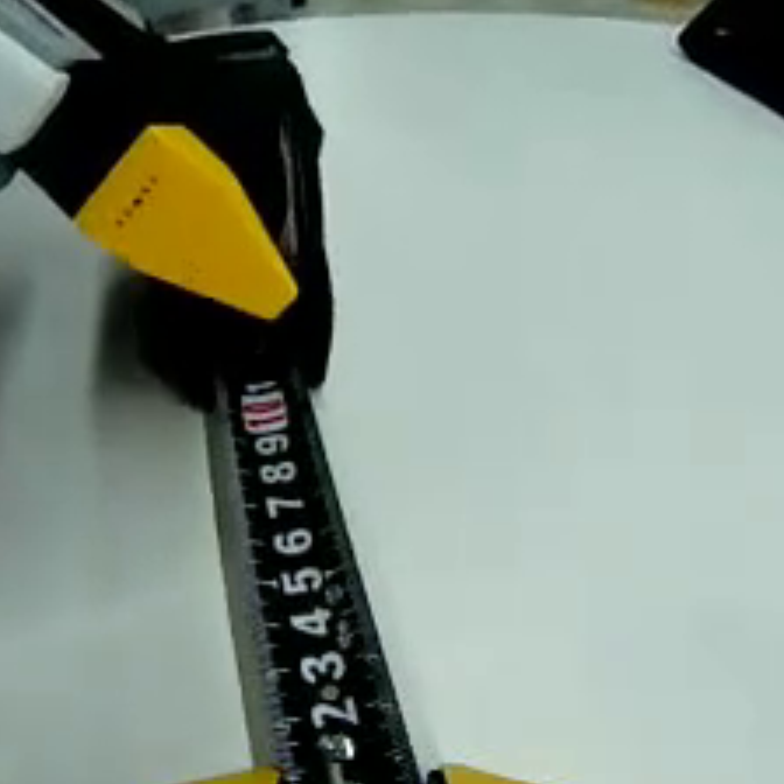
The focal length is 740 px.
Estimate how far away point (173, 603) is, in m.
0.155
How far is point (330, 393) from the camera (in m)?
0.204
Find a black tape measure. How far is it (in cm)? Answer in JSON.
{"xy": [309, 652], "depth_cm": 12.7}
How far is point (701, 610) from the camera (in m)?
0.154
